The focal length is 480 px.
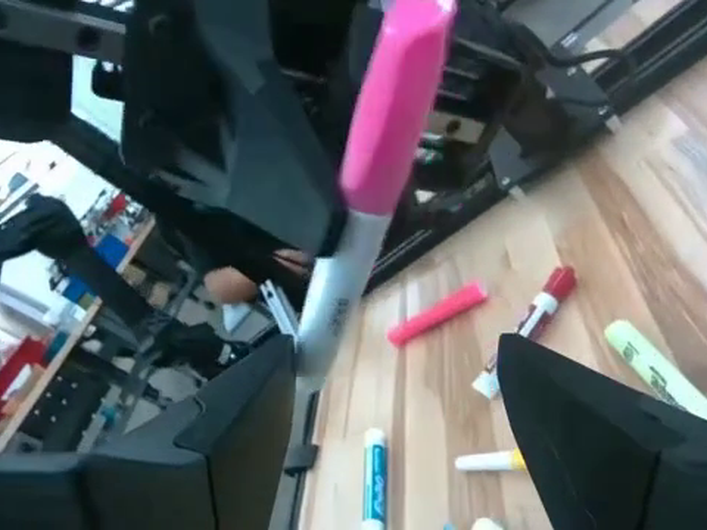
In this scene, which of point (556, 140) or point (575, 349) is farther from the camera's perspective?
point (556, 140)

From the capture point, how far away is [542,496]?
3.35 inches

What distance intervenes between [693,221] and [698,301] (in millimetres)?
66

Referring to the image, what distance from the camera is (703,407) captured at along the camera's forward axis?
0.811 ft

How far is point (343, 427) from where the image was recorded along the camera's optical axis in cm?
49.8

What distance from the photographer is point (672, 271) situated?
32.0cm

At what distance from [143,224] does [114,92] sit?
433.1 centimetres

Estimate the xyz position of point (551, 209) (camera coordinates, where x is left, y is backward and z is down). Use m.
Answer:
(-0.186, -0.451, -0.052)

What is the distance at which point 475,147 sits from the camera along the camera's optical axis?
0.186 metres

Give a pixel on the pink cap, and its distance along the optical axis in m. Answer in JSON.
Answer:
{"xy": [396, 96], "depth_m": 0.081}

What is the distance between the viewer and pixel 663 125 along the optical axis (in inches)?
15.91

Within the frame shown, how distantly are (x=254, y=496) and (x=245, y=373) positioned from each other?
0.066 ft

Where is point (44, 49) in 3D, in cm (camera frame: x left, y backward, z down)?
(8.5, -13.0, -5.9)

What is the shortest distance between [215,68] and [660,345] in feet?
0.996

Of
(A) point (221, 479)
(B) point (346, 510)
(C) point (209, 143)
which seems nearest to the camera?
(A) point (221, 479)

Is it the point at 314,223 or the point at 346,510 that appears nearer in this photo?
the point at 314,223

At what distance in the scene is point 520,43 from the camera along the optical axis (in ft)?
1.479

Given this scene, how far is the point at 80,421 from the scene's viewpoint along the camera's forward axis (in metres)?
3.169
